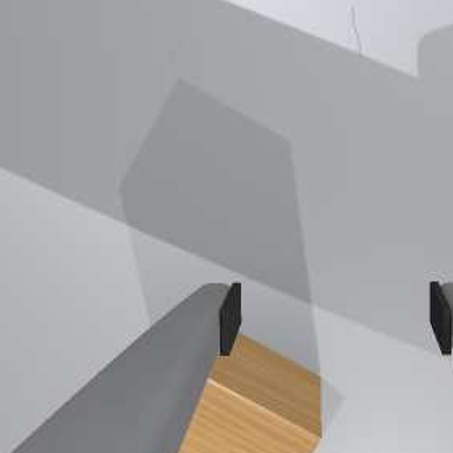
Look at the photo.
- If I wanted my jaws lined up with the cube, how far would I slide sideways in centimeters?
- Left 3.2 centimetres
- Along the gripper's forward direction, how far do the fingertips have left to the cube in centimeters?
- 8.8 centimetres
- Is the cube higher or lower than the gripper's aim point in the wrist camera, and by what distance in centimeters?
- Down 7.7 centimetres
